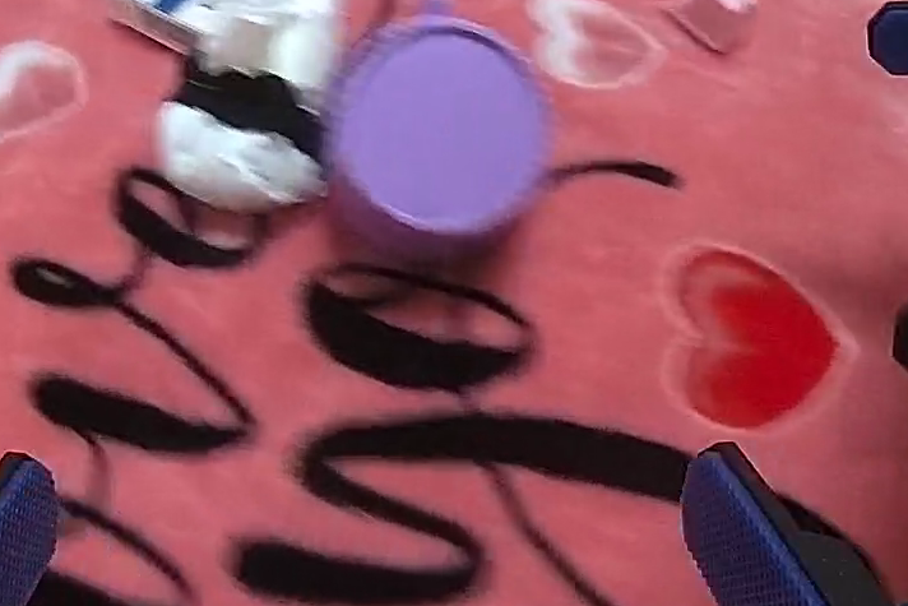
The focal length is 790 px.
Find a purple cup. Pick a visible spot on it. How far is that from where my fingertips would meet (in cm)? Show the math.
Where the fingertips would meet: at (362, 459), depth ≈ 13.1 cm
Purple cup: at (438, 116), depth ≈ 18.8 cm
Ahead = object depth - fingertip depth = 18.8 - 13.1 = 5.7 cm
Right of the fingertips ≈ 1.8 cm
Down from the fingertips ≈ -6.8 cm
Total distance = sqrt(ahead^2 + right^2 + down^2) = sqrt(5.7^2 + 1.8^2 + (-6.8)^2) = 9.1 cm
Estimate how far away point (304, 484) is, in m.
0.185
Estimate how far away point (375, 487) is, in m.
0.185
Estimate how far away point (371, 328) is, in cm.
20.9
